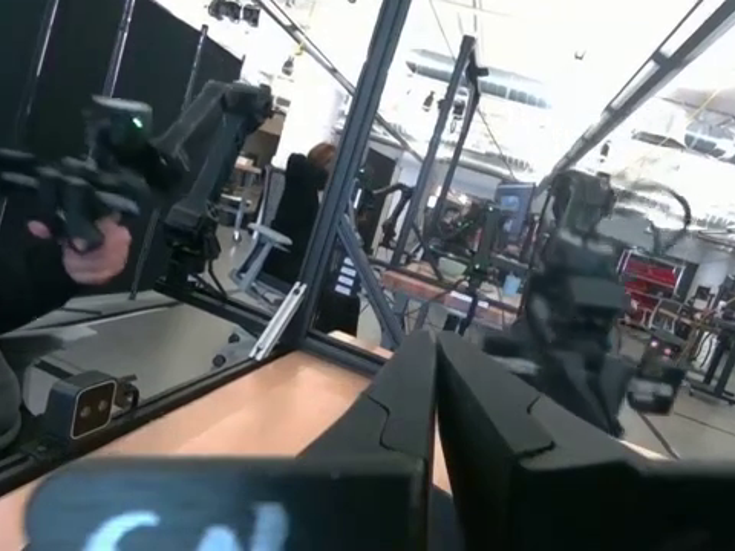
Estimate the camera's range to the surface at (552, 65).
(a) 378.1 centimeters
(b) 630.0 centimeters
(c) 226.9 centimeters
a
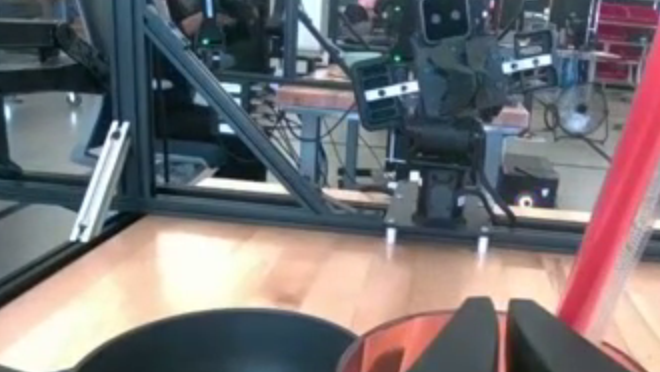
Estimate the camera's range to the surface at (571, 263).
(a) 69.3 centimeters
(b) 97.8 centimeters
a
